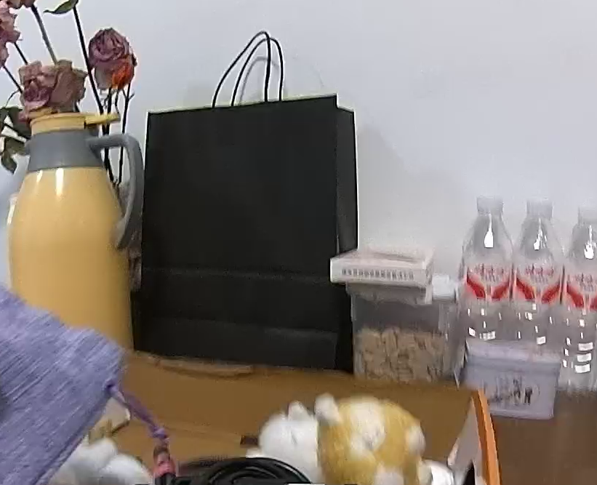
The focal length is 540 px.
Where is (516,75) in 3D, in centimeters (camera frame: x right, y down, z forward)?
(27.2, -22.0, 62.1)

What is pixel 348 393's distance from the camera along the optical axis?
0.41 meters

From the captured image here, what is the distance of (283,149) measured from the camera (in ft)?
1.96

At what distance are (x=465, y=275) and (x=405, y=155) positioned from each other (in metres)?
0.17

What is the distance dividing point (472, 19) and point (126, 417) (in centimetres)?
61.6

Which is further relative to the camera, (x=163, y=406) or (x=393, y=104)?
(x=393, y=104)

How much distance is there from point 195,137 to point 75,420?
1.632ft

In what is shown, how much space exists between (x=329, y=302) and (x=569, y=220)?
12.60 inches

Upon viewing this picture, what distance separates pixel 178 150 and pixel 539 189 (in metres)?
0.44

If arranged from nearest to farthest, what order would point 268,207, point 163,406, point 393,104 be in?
1. point 163,406
2. point 268,207
3. point 393,104

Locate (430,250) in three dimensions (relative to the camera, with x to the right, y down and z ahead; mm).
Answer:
(164, 6, 665)

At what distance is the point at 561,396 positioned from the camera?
0.57m

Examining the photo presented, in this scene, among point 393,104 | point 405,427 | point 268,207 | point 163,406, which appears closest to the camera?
point 405,427

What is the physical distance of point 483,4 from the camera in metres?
0.62

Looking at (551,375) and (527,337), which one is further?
(527,337)

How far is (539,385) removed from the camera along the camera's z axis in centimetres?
50.6

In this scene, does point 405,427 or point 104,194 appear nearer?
point 405,427

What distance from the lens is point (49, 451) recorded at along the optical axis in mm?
170

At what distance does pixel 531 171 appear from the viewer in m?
0.62

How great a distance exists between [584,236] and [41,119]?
62.7 cm

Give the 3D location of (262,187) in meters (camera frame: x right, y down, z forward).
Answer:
(-0.039, -0.062, 0.608)

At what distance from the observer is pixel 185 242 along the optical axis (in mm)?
643

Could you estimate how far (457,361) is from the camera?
58.7 centimetres
